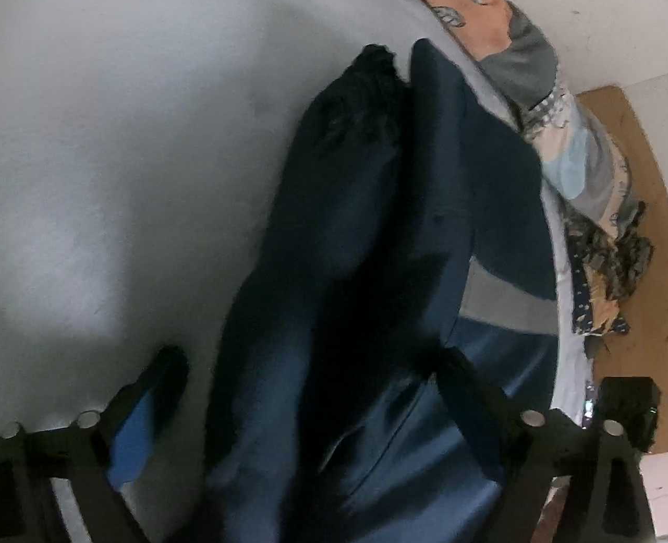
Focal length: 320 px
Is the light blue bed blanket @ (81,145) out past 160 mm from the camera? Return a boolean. False
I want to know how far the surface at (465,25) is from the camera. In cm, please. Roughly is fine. 36 cm
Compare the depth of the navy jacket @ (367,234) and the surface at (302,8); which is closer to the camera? The navy jacket @ (367,234)
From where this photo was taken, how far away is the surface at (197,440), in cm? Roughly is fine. 9 cm
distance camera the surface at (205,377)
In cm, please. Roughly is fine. 10 cm
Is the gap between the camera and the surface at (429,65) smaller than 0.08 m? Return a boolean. False
